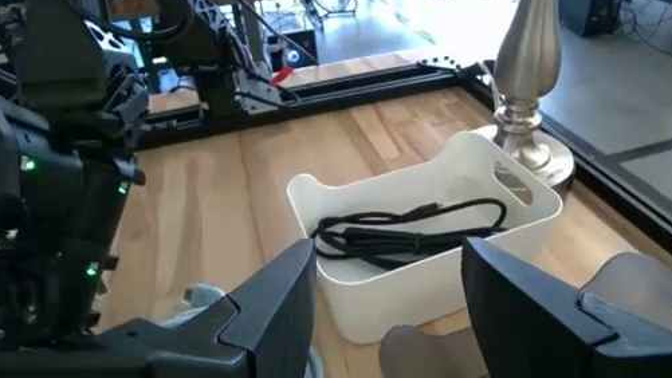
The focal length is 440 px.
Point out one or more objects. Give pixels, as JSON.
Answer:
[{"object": "white bin", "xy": [433, 249]}]

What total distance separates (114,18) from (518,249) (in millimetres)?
1574

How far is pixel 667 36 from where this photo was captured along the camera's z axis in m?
3.024

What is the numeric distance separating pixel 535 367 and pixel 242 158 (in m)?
0.522

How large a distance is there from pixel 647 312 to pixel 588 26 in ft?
11.758

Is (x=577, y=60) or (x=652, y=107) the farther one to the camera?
(x=577, y=60)

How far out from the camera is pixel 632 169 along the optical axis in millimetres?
1889

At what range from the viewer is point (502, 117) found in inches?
17.18

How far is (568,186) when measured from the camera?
439mm

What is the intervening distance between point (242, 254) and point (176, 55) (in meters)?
0.273

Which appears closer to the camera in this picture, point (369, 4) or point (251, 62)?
point (251, 62)

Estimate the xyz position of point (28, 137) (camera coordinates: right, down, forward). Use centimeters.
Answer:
(-16.1, -2.7, 23.7)

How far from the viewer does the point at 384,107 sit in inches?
25.66

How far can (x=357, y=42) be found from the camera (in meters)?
3.255

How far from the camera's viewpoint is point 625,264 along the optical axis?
1.200 ft

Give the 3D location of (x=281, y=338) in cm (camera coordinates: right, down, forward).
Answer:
(-0.9, 2.4, 7.2)

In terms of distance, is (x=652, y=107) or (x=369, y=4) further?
(x=369, y=4)

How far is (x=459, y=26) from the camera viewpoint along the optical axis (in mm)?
3355
